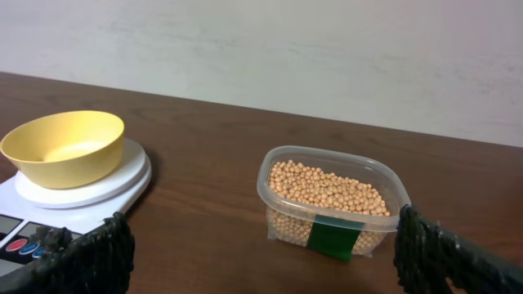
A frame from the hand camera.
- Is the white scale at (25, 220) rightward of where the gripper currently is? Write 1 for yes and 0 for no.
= 0
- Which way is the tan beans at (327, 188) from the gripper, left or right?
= right
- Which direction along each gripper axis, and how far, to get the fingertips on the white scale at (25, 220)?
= 0.244 m left / 0.113 m down / 0.143 m forward
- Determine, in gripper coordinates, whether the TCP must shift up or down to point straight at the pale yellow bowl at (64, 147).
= down
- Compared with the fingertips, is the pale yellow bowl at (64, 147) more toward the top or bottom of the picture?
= top
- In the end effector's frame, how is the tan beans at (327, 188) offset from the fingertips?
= 0.077 m right / 0.100 m down / 0.185 m forward
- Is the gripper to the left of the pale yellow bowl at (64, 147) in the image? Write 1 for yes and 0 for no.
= 0
